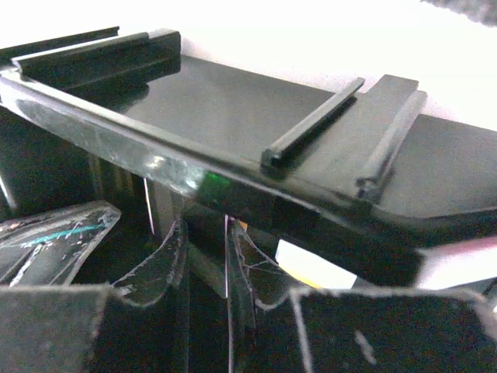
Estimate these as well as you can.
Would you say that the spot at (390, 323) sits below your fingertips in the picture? Yes
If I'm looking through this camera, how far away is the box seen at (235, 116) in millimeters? 97 mm
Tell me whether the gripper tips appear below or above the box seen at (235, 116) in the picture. Below
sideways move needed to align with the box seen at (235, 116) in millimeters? Right: 8 mm
